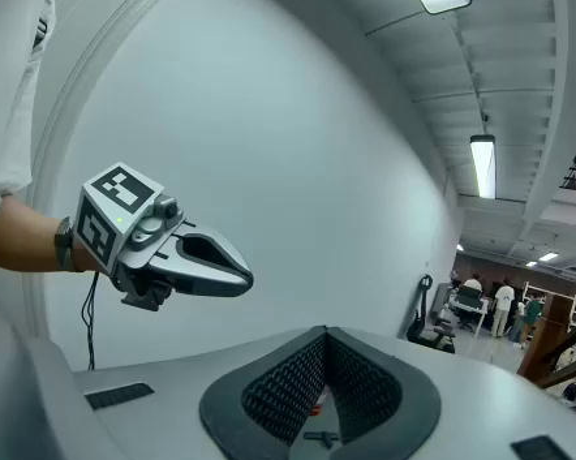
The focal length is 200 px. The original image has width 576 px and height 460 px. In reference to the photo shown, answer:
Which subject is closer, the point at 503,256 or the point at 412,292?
the point at 412,292

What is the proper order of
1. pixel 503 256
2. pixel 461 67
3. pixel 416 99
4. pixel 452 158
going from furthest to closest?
pixel 503 256, pixel 452 158, pixel 416 99, pixel 461 67

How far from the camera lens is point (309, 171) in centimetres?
90.8

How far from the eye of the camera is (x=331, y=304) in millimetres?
1176

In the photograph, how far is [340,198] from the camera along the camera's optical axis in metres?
1.049

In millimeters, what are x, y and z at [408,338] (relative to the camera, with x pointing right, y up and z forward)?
(1390, -1319, 1888)

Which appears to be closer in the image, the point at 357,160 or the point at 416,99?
the point at 357,160

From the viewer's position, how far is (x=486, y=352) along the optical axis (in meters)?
2.559

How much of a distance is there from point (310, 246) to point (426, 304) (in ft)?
8.874

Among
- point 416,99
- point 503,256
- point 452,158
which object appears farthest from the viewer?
point 503,256

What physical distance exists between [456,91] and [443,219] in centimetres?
178.6

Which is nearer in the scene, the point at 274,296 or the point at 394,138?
the point at 274,296

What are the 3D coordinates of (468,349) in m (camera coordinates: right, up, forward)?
(3.838, -2.726, 2.795)

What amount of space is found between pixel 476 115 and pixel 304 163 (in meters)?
1.648

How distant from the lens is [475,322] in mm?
3812

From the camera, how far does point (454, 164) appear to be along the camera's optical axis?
1.909 meters

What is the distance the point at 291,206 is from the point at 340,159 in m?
0.396

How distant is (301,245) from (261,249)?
21.3 centimetres

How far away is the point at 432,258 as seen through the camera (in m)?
2.166

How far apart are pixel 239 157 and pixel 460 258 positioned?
7.157 metres

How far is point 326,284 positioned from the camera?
3.653 ft

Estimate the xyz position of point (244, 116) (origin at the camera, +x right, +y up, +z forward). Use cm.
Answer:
(-17.9, 43.0, 70.2)

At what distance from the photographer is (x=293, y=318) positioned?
1025 millimetres
